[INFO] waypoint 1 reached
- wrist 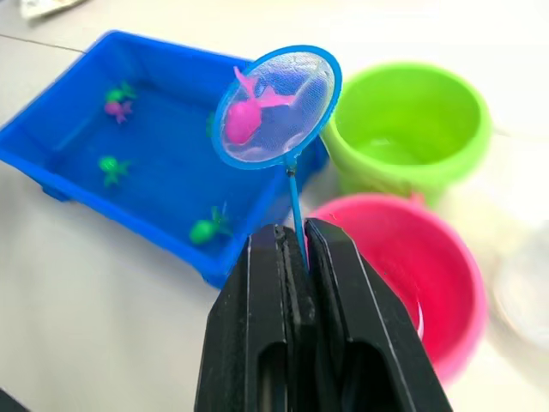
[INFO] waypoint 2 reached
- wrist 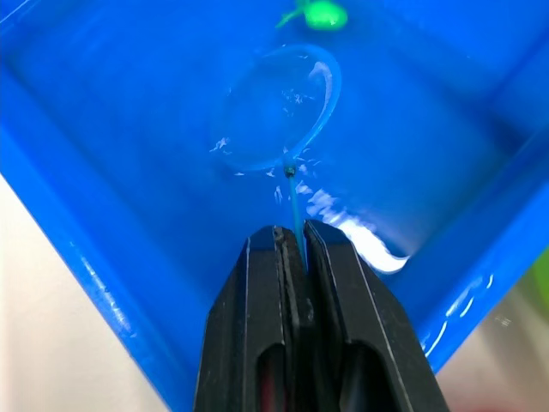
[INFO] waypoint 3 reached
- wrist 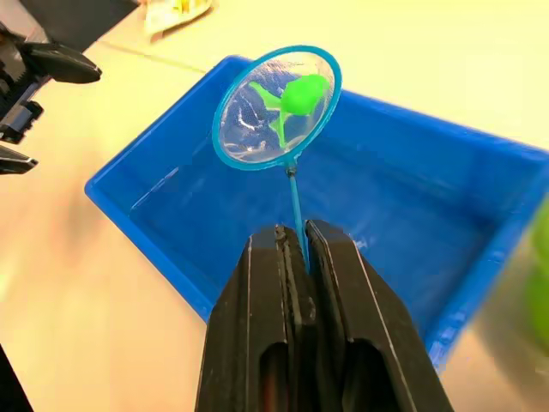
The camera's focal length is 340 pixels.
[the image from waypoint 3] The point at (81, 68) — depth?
27.3 cm

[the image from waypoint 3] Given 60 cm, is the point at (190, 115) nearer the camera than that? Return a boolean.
True

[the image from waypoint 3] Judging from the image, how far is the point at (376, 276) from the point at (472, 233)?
20.3 cm

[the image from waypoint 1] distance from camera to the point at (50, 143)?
36.7 cm

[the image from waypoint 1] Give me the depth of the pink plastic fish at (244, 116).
17.4 cm

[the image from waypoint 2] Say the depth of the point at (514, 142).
15.5 cm

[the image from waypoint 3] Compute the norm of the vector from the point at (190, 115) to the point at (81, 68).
10.0 cm

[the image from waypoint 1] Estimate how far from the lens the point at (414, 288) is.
22.8 cm

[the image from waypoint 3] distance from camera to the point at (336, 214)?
27.5 cm

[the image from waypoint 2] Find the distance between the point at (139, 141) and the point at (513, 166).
18.1 cm

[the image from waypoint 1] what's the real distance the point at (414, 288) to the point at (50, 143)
39.1 cm

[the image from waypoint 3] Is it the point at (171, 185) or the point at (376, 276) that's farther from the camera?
The point at (171, 185)

